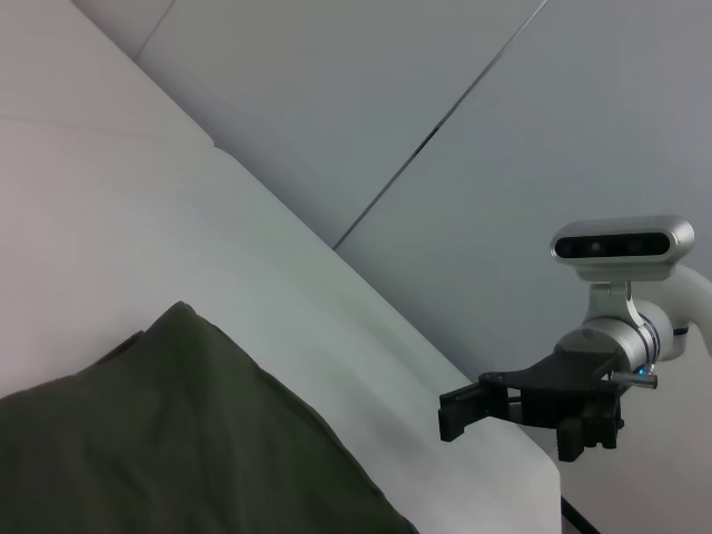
Query: Taking depth into account, what's the distance between the spot at (406, 417) and the spot at (409, 279)? Measure in cm. Round it.
Result: 31
Query: Estimate the camera's range to the spot at (119, 433). Measure in cm. Round it.
Result: 35
Query: Compute the depth of the spot at (406, 417) in camera coordinates. Measure in cm. Round it.
Result: 61
Query: Judging by depth only, is the spot at (528, 362) nearer to the viewer than the spot at (102, 109)? (Y/N)
Result: N
Query: From where this photo was taken, how far away is the spot at (87, 468)? Measure in cm. Round it.
Result: 32
Query: Which is farther away in this picture, the spot at (680, 148) or the spot at (409, 279)?
Result: spot at (409, 279)
Query: Estimate the true distance between the spot at (119, 433) and the spot at (680, 148). Measure in cm. Round it.
Result: 69
